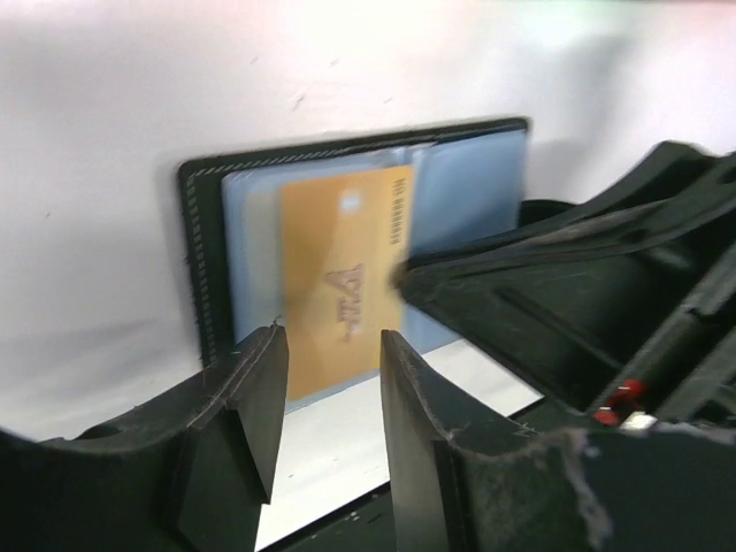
Q1. How long would a straight line from the surface at (558, 244) to the surface at (349, 27) be, in cm? Number only.
A1. 10.0

Q2. Quick one: depth of the surface at (527, 483), in cm? Number only.
A2. 3.5

Q3. Tell me how far it is between the surface at (327, 450) and the surface at (527, 483). In cm, please. Number only.
A3. 20.5

Q4. Could you figure out which of the surface at (374, 63) and the surface at (237, 77) is farther away?
A4. surface at (374, 63)

Q5. Tell me the distance from the camera to the surface at (704, 258). In cm, please. Number only.
A5. 16.0

Q6. depth of the surface at (349, 27)
In cm, please. Number only.
A6. 15.9

